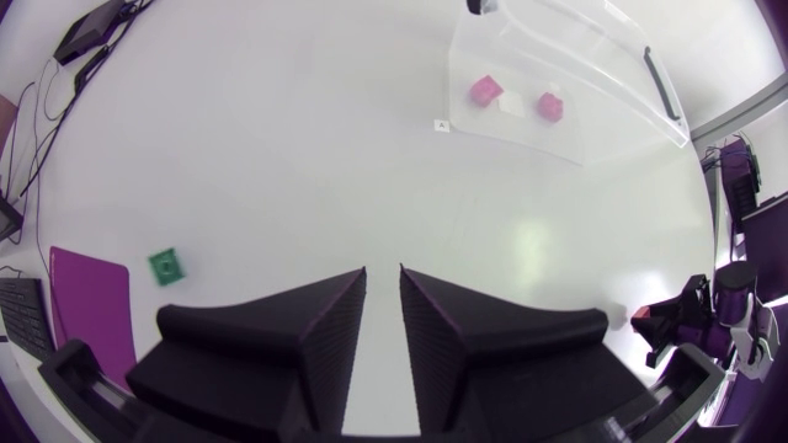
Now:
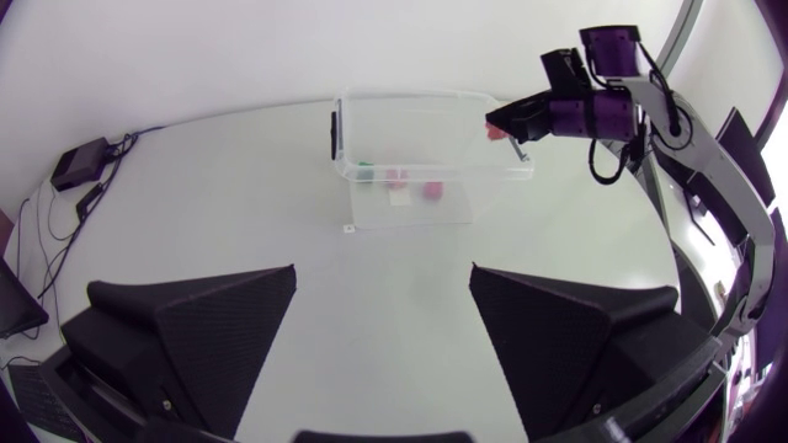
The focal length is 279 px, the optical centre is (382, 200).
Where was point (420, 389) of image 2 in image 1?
hidden
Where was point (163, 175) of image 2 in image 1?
[184, 26]
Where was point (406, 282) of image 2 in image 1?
[505, 222]
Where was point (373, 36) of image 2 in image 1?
out of view
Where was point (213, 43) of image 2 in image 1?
out of view
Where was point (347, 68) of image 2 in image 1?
out of view
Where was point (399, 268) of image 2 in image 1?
[499, 200]
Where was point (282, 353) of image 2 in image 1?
hidden
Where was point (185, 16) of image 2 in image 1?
out of view
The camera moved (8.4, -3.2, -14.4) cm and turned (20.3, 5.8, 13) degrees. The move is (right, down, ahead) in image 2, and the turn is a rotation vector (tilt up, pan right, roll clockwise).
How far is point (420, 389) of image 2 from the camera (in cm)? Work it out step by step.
In image 1: hidden, so can't triangulate
Depth by eye ~ 33.0 cm
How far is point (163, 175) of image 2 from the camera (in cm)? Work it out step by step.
In image 1: (184, 26)
Lens distortion: too large to triangulate
Depth by eye ~ 48.3 cm
